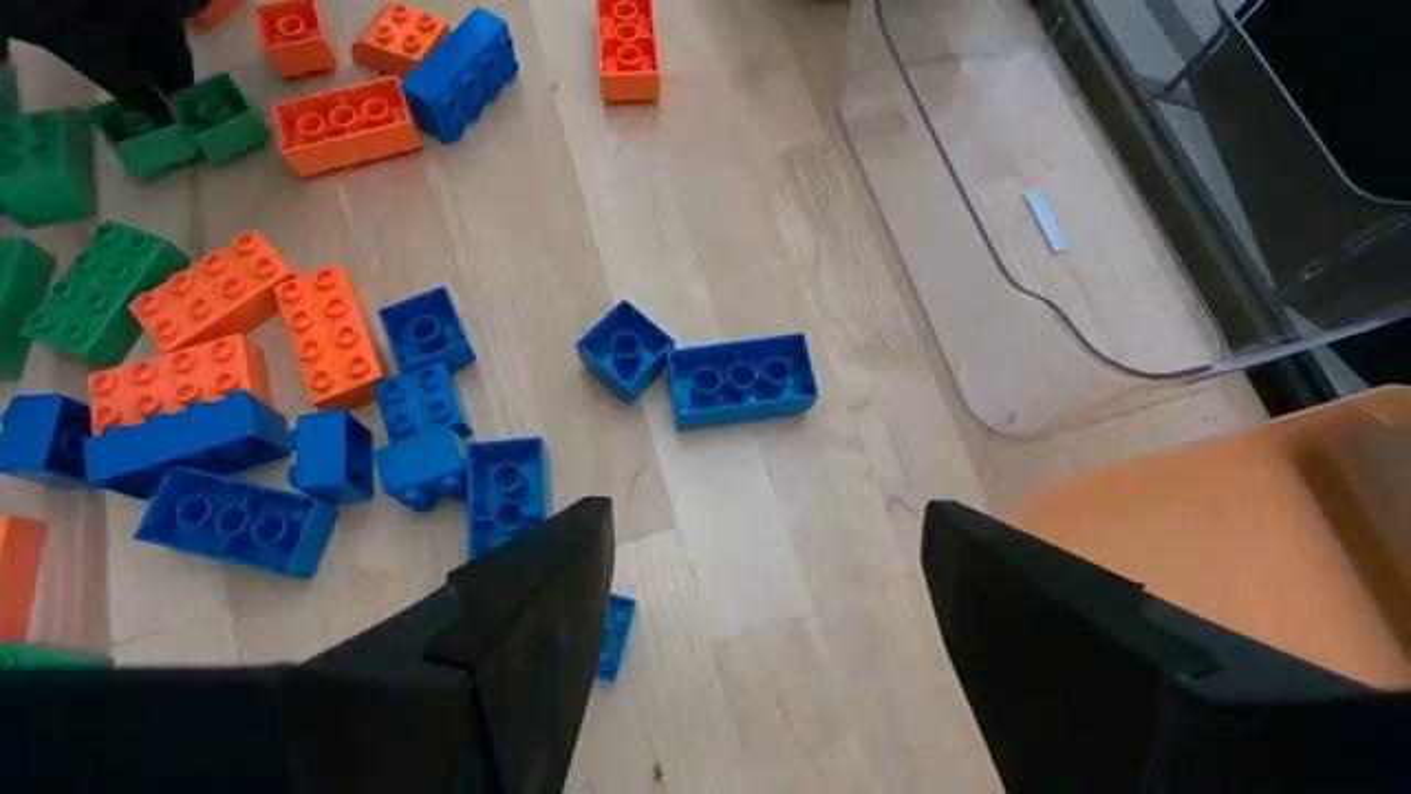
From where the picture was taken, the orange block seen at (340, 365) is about 31.4cm away.
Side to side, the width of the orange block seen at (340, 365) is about 3.1cm.
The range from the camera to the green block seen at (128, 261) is 32.4cm.
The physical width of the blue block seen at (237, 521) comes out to 3.1cm.
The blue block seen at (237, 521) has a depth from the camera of 29.3cm.
